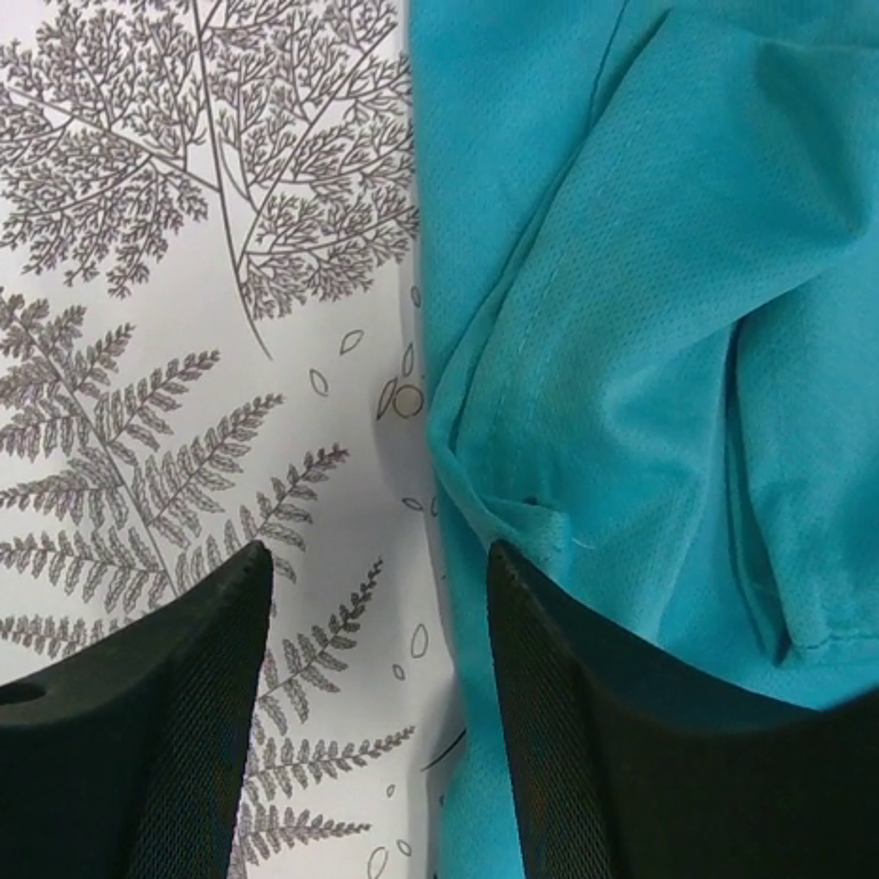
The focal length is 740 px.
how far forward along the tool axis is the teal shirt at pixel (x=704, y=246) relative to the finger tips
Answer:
Around 0.043 m forward.
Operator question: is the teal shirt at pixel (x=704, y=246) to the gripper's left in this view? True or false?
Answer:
False
